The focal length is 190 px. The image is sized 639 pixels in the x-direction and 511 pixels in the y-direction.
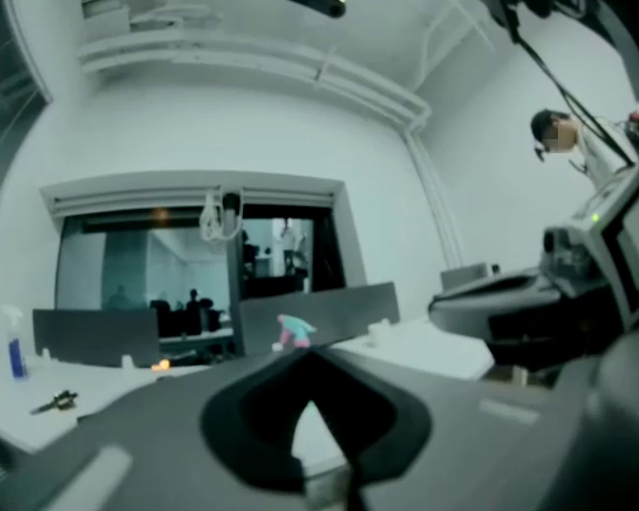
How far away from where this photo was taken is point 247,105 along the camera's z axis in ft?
3.954

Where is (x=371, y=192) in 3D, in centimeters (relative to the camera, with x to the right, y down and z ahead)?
(41.0, -49.2, 144.0)

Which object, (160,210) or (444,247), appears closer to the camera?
(160,210)

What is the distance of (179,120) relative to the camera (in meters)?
0.943

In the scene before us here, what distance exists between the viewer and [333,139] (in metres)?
1.454

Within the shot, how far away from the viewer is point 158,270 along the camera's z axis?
47.20 inches

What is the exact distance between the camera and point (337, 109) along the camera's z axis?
1649mm

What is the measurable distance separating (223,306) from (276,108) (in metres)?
1.665

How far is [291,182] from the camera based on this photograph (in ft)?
4.092

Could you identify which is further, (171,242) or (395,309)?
(171,242)

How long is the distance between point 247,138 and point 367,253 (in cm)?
112.4

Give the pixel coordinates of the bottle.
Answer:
(292, 332)

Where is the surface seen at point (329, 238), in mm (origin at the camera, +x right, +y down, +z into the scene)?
(80, -135, 1498)

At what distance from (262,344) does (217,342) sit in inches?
35.89

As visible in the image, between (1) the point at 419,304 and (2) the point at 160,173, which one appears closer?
(2) the point at 160,173

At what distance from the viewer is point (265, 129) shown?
1199 millimetres

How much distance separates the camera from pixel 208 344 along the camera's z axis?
1301mm

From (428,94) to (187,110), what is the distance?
265.1cm
